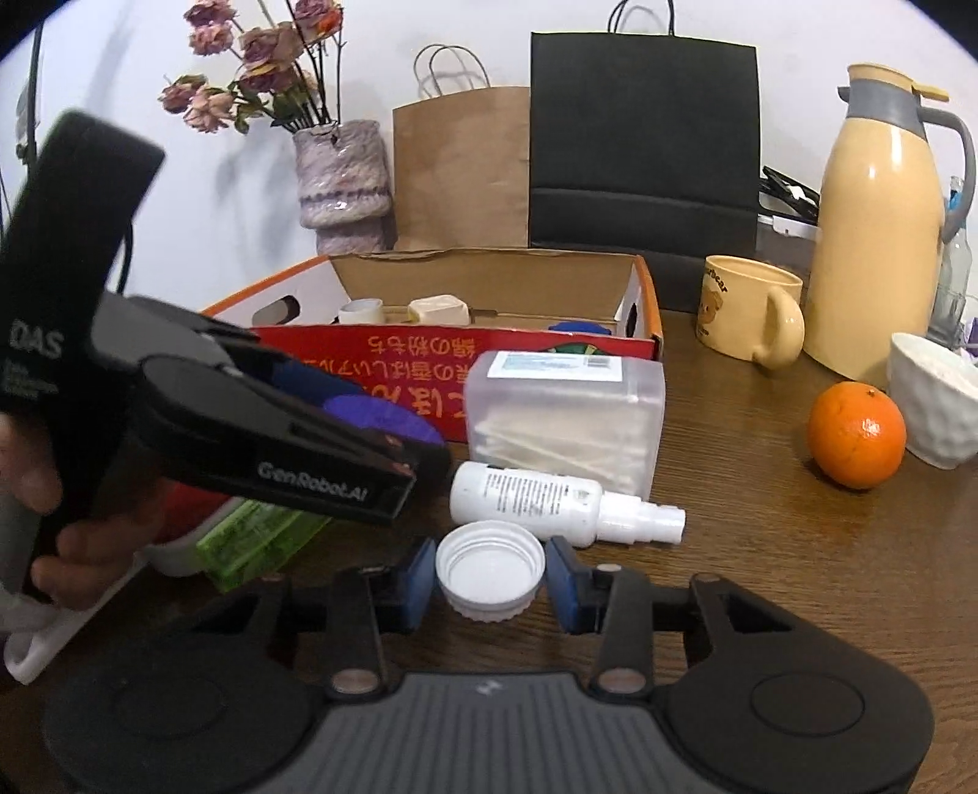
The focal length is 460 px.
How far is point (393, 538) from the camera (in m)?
0.196
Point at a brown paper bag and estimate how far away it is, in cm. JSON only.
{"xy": [462, 165], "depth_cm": 49.3}
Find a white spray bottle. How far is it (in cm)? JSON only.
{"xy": [551, 504], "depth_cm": 17.7}
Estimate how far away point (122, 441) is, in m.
0.087
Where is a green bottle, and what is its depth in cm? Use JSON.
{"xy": [257, 538], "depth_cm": 16.2}
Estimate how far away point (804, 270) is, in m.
0.385
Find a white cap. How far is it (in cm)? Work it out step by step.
Position in the image: (489, 570)
Endpoints: (490, 521), (490, 622)
Size in the image = 622 - 521 = 101 px
Physical size ≈ 3.1 cm
Distance from the camera = focal length × physical size / size in the image = 460 × 3.1 / 101 = 14.1 cm
